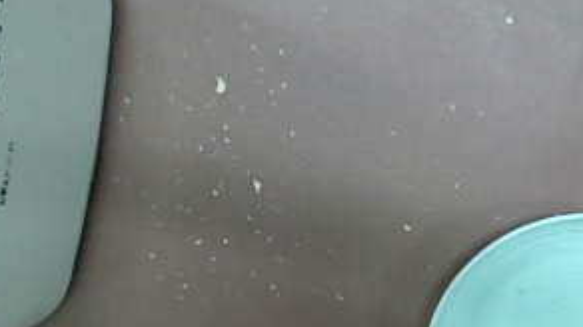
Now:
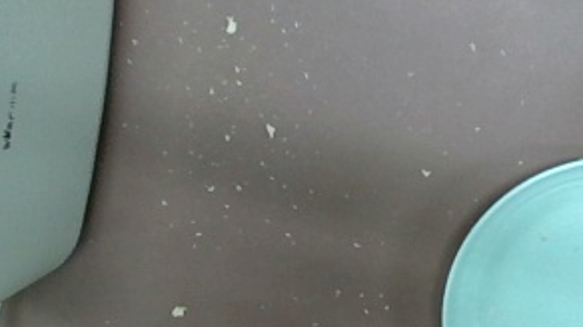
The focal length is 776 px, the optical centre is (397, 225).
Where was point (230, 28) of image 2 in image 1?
[219, 88]
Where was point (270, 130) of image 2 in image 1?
[257, 186]
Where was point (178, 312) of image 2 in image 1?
out of view
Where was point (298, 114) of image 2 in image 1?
[284, 170]
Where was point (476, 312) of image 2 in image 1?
out of view
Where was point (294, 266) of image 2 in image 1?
[278, 317]
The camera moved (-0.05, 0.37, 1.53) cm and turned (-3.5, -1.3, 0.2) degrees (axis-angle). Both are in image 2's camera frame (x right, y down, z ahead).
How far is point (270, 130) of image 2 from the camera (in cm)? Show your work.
In image 1: (257, 186)
Lens distortion: small
Corrected for the turn = (257, 186) rotated by (3.5, 1.3, -0.2) degrees = (274, 139)
Parallax in y = 139 - 130 = 9 px, too small to triangulate
Depth by eye: about 47.2 cm
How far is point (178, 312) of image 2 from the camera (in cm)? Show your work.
In image 1: out of view, so can't triangulate
Depth by eye: about 50.3 cm
